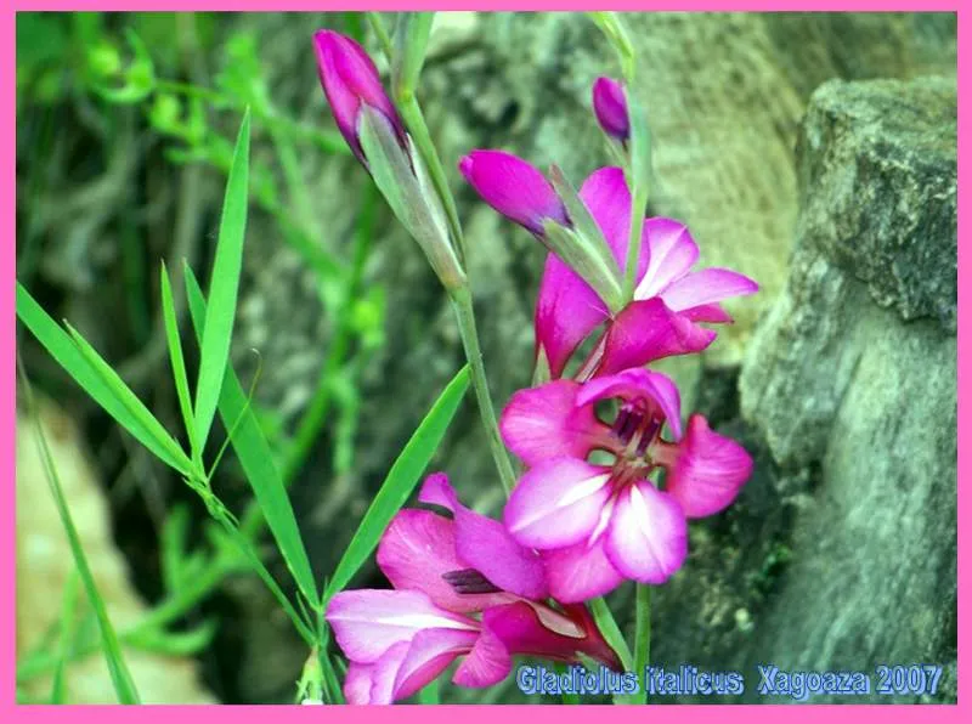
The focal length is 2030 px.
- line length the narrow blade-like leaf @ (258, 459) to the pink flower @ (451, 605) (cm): 6.5
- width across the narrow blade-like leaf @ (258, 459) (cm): 0.8
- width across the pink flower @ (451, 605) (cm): 4.6
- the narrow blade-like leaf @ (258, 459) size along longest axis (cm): 8.5
